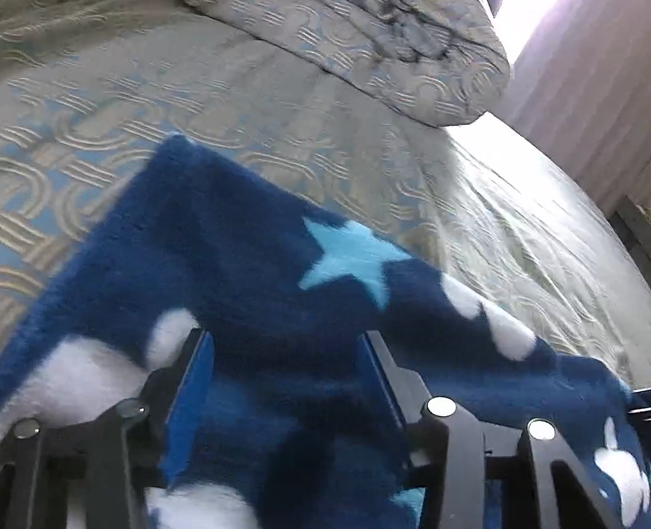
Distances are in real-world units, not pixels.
The direct distance between pixel (214,80) and pixel (307,80) works out to 13.4cm.
The real-world distance between pixel (386,83) and pixel (366,7) is approximately 11.9cm.
The distance from the camera to pixel (386,83) exceeds that to pixel (214,80) by 14.4cm.
The range from the camera to pixel (307,80) is 37.9cm.
The image puts pixel (366,7) at a depth of 40.2cm.
A string stretched from pixel (71,10) to pixel (183,73) would measure 21.7cm.
From the lens, pixel (71,10) is about 26.6cm away.
